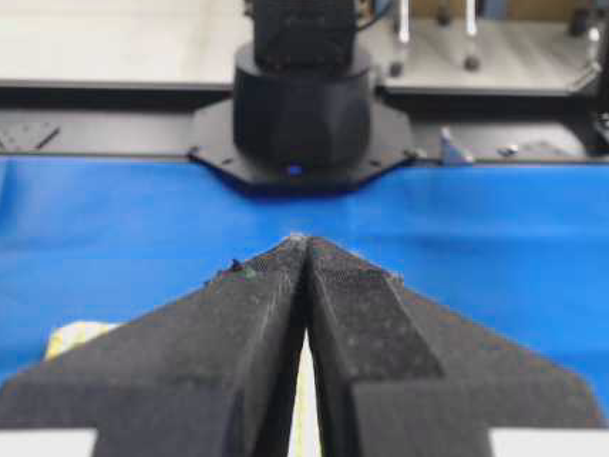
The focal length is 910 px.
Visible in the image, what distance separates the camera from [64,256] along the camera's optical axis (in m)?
0.67

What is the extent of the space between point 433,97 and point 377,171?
7.52 inches

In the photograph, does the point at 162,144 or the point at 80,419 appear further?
the point at 162,144

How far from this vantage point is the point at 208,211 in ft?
2.41

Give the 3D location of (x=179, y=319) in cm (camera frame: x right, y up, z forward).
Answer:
(-1.4, -1.0, 10.1)

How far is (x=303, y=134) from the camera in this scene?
0.76m

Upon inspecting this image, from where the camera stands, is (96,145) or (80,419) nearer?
(80,419)

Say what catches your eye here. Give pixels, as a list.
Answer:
- towel [76,338]

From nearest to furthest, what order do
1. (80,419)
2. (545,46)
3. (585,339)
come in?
(80,419) < (585,339) < (545,46)

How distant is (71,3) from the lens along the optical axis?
381.3cm

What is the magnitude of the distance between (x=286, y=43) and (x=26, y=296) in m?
0.28

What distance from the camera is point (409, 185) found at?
774 millimetres

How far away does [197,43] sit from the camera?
3.44 m

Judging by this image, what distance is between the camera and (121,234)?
0.70 meters

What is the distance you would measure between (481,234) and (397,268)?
0.08 m

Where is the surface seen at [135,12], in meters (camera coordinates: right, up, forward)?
(-0.697, 0.895, 3.739)

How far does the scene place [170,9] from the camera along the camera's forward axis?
3.79 m

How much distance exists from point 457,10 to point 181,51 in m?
1.12
